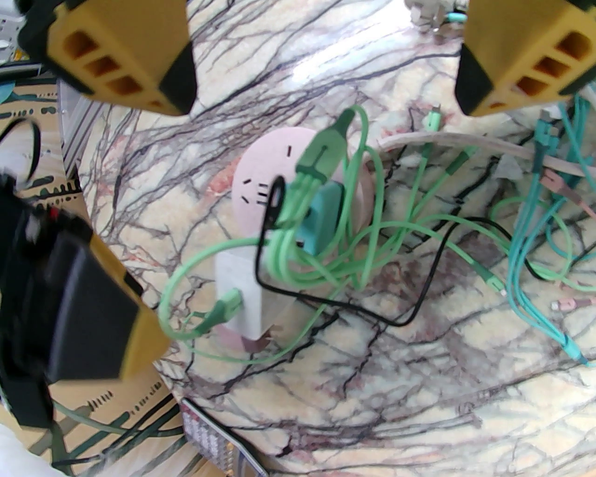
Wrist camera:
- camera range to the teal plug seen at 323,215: 16 cm
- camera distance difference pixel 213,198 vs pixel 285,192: 15 cm
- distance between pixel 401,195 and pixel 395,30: 12 cm
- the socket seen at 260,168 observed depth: 21 cm
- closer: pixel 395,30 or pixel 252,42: pixel 395,30
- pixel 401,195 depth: 21 cm
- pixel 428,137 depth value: 18 cm
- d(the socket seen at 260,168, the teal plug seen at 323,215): 8 cm
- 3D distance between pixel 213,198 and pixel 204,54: 14 cm
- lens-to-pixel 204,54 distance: 23 cm
